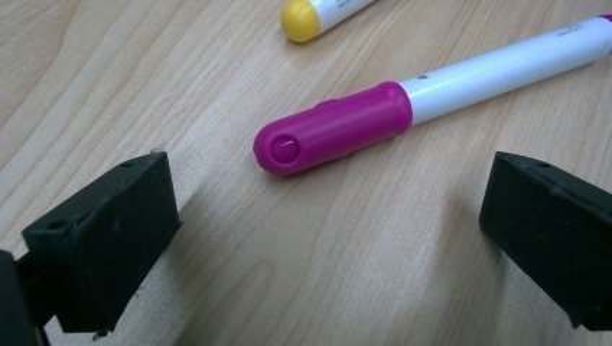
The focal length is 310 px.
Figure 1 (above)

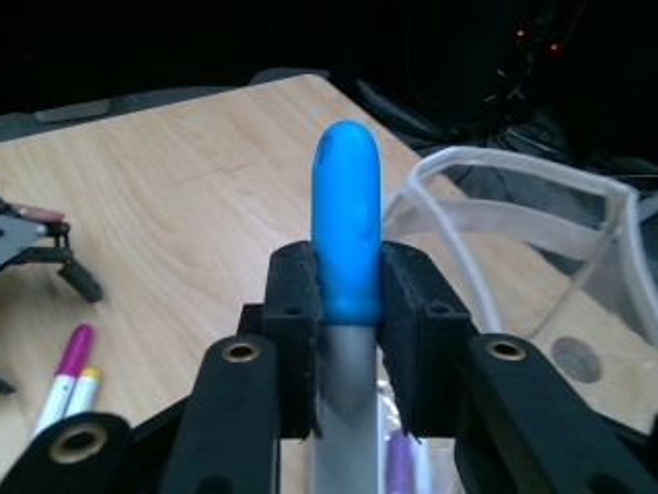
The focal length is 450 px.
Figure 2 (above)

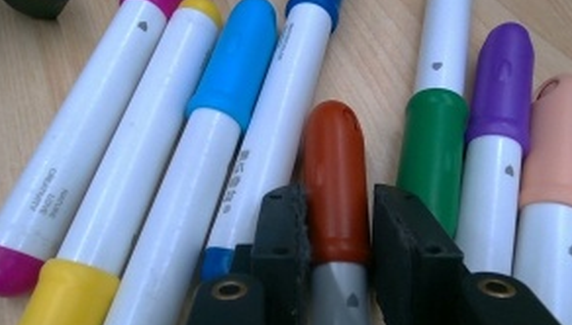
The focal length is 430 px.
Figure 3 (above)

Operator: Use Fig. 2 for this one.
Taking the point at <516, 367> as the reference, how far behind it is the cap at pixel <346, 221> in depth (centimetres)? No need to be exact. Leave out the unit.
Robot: 5
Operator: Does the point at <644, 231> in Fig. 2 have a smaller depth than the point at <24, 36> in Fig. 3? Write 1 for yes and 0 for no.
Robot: 0
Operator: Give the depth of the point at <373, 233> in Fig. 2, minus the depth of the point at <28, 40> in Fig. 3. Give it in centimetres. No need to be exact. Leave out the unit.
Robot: -3
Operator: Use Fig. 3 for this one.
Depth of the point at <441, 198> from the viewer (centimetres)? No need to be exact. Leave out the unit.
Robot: 10
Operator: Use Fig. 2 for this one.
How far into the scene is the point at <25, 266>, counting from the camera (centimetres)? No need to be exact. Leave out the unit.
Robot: 40
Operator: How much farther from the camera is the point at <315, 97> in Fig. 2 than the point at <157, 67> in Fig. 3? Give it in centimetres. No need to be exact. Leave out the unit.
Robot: 55
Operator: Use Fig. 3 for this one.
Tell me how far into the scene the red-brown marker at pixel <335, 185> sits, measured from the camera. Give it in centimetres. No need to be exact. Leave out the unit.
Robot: 9
